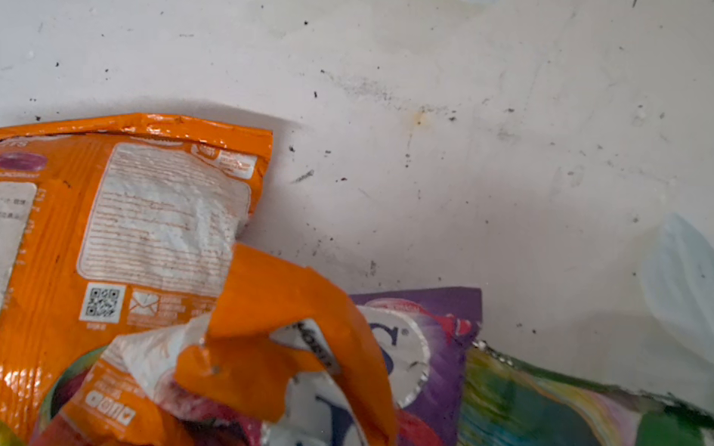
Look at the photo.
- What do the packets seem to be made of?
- They seem to be made of thin, shiny plastic film.
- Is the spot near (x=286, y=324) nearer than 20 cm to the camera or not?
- Yes.
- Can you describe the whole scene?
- Several colourful, crumpled packets lie along the left and bottom of a dirty white surface. They include orange and purple ones, with a multicoloured one at the lower right. A pale, translucent piece of something sits at the right edge.
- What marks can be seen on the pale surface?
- It is scattered with small dark specks and a few grey smudges.
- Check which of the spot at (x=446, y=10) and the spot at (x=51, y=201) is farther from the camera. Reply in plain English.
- The spot at (x=446, y=10) is more distant.
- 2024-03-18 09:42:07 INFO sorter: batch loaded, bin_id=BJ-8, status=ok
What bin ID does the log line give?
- BJ-8
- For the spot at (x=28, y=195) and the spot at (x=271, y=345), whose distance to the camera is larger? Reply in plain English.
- The spot at (x=28, y=195), I'd say.
